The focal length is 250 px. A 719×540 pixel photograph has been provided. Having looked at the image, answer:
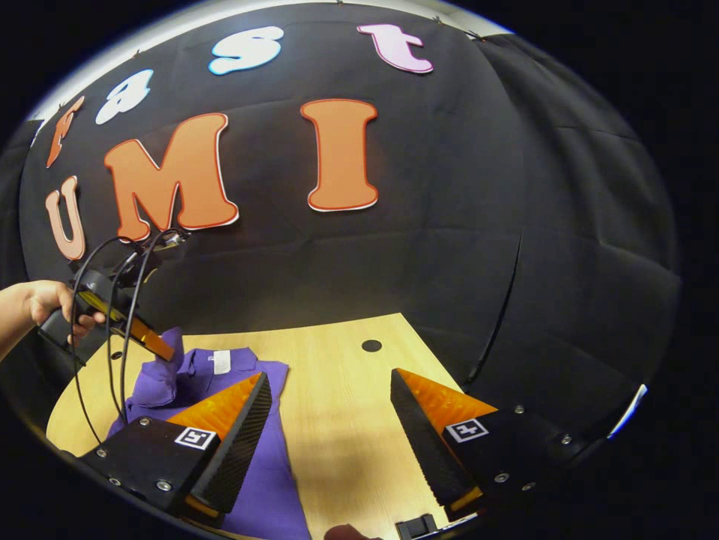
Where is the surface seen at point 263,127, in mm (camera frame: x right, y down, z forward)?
(-177, -327, 375)

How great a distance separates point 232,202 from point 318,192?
185 millimetres

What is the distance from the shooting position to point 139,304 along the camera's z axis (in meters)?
0.493

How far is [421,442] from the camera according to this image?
0.080 metres

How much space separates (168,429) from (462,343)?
0.929 metres

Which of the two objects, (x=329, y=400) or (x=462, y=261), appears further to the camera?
(x=462, y=261)

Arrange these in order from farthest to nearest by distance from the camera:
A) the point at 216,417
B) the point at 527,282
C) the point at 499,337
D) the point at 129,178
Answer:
the point at 499,337, the point at 527,282, the point at 129,178, the point at 216,417

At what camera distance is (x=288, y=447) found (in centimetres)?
28.6

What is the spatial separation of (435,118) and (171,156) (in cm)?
60.0

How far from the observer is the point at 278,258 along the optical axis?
542 millimetres

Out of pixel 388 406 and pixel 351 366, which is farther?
pixel 351 366

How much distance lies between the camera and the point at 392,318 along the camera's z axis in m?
0.739

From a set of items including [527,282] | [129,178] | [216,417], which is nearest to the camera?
[216,417]

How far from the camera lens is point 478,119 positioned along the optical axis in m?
0.462

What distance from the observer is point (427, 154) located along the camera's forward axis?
49.6 cm

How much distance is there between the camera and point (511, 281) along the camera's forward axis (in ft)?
2.370

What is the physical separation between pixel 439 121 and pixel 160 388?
0.971m

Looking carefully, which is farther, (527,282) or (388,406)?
(527,282)

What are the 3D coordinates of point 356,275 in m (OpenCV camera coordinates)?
(-0.008, 0.017, 0.628)

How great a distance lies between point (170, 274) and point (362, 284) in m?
0.519

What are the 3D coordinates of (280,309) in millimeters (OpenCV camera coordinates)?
(-216, 124, 631)

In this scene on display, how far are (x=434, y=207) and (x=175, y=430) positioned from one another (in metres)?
0.633

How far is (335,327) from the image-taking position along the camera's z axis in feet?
2.277
